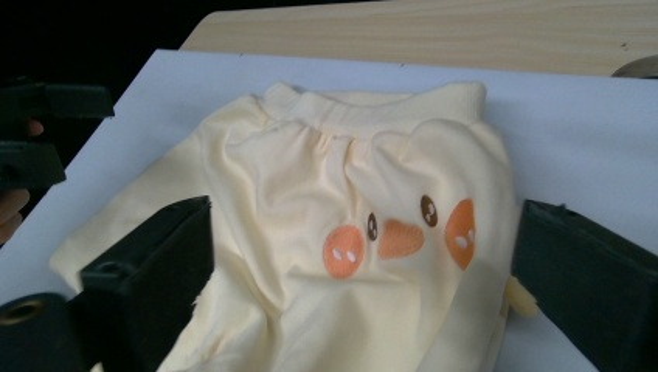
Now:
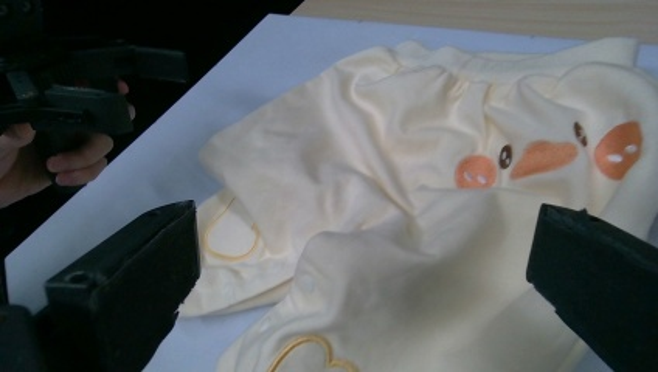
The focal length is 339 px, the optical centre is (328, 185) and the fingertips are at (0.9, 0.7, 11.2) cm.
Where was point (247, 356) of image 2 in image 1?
out of view
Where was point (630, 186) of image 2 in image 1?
[470, 280]
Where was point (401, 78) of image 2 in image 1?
[261, 139]
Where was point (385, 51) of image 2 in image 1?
[251, 102]
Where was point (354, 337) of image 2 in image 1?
out of view
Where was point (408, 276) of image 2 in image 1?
out of view
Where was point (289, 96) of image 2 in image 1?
[156, 168]
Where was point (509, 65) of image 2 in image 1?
[369, 114]
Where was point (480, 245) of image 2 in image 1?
[337, 360]
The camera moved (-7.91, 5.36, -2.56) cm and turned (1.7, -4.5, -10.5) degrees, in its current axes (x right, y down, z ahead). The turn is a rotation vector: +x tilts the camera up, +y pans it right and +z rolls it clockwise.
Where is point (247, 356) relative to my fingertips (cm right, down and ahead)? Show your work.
Same point in image 1: out of view, so can't triangulate
Estimated depth ≈ 18.5 cm
Right of the camera = (x − centre x) × depth / focal length = (247 − 328) × 18.5 / 339 = -4.4 cm
Down from the camera = (y − centre y) × depth / focal length = (356 − 185) × 18.5 / 339 = 9.3 cm
Offset = (right, down, depth) − fingertips = (-4.4, 9.3, 18.5) − (0.9, 0.7, 11.2) = (-5.3, 8.6, 7.3) cm
Would the fingertips close on that exact spot? no
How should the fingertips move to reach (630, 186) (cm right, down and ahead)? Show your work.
Same point in image 1: (470, 280)
Lens distortion: small
With the camera's turn undone = (470, 280) rotated by (-1.7, 4.5, 10.5) degrees = (482, 322)
Disparity in x = 482 − 630 = -148 px
Pixels from centre = 482 − 328 = 154 px
Depth = (focal length × move right − pixels from centre × move ahead) / disparity = (339 × (-7.91) − 154 × (-2.56)) / (-148) = (-2681.49 − (-394.24)) / (-148) = -2287.25 / (-148) = 15.5 cm
Right of the camera ≈ 14.0 cm
Down from the camera ≈ 0.0 cm
Offset = (right, down, depth) − fingertips = (14.0, 0.0, 15.5) − (0.9, 0.7, 11.2) = (13.1, -0.7, 4.3) cm
Would the fingertips close on that exact spot? no
